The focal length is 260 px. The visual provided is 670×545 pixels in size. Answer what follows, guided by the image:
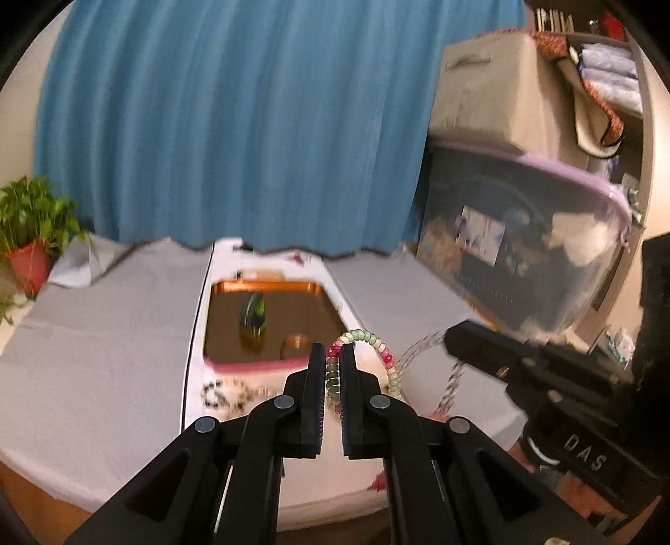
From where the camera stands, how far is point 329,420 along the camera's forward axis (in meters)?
0.31

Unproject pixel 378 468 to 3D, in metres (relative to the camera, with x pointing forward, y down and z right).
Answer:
(0.251, 0.221, 0.055)

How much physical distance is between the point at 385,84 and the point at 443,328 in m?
0.64

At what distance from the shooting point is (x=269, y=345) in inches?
16.26

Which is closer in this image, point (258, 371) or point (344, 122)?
point (258, 371)

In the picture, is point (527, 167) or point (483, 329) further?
point (527, 167)

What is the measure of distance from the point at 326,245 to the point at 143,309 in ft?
1.64

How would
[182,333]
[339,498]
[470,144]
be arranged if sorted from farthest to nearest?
[470,144] → [182,333] → [339,498]

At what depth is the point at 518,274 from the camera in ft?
1.61

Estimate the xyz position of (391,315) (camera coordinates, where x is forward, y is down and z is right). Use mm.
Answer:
(552, 68, 128)

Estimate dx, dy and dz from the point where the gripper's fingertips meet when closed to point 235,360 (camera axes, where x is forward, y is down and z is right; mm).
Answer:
(234, 82, -151)

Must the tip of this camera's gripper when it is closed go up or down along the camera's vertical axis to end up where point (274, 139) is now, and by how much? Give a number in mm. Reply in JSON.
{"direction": "up", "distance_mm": 387}

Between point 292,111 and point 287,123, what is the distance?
3.4 centimetres

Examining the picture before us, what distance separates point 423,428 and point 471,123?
658 millimetres

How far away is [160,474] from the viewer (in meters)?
0.04

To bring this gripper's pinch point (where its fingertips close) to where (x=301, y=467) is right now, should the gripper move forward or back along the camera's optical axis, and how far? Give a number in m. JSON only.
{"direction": "forward", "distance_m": 0.111}

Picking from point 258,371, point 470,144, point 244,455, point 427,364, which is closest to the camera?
point 244,455

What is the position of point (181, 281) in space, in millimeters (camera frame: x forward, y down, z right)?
(523, -8, -350)

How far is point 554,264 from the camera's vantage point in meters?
0.40

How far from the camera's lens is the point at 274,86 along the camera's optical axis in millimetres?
477

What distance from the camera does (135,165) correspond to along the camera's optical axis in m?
0.47

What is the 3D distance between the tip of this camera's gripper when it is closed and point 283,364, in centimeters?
26.1

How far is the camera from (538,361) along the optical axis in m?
0.09

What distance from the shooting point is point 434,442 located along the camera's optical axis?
62 millimetres

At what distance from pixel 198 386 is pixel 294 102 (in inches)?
24.84

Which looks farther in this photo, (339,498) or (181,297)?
(181,297)

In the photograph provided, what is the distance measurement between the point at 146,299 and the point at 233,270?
0.765 ft
